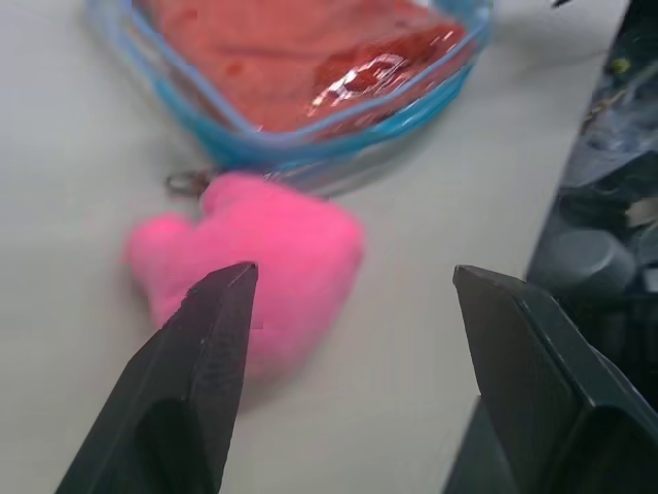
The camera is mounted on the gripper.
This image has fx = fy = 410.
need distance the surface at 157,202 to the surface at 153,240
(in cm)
About 3.6 centimeters apart.

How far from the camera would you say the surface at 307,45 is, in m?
I'd estimate 0.233 meters.

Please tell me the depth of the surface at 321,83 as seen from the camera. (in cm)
22.2 centimeters or so.

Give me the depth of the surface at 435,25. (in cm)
Close to 26.2 centimeters.

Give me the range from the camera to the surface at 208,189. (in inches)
It's roughly 7.3 inches from the lens.

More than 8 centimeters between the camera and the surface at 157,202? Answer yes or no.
Yes

